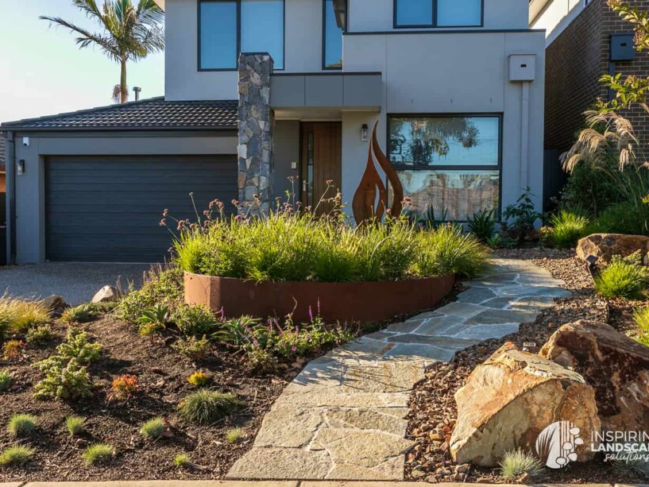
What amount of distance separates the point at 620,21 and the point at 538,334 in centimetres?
912

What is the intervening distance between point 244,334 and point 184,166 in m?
8.06

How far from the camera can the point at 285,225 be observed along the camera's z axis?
6727 millimetres

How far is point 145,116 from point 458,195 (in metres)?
6.92

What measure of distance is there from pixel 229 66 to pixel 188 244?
8.38 m

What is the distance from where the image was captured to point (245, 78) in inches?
432

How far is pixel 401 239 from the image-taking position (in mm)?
6907

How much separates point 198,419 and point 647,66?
38.2 feet

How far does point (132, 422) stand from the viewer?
13.6 ft

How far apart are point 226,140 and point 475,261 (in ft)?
21.1

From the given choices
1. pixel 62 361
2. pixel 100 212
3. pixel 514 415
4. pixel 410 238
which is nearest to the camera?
pixel 514 415

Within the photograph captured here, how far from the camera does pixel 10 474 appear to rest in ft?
11.8

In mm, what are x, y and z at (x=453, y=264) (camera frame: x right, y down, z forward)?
(1601, 255, 7488)

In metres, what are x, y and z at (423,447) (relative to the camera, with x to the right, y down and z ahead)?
(0.62, 1.28, 3.80)

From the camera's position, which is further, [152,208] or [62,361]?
[152,208]

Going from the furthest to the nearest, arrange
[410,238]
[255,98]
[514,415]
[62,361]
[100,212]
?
1. [100,212]
2. [255,98]
3. [410,238]
4. [62,361]
5. [514,415]

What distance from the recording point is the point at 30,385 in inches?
188

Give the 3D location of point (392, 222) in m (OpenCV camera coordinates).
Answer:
(0.90, -0.27, 7.99)

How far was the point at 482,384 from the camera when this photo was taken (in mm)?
3900

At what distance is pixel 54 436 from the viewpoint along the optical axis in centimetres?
400

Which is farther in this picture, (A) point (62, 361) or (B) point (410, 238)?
(B) point (410, 238)

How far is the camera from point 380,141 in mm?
11698

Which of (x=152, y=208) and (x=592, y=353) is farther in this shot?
(x=152, y=208)
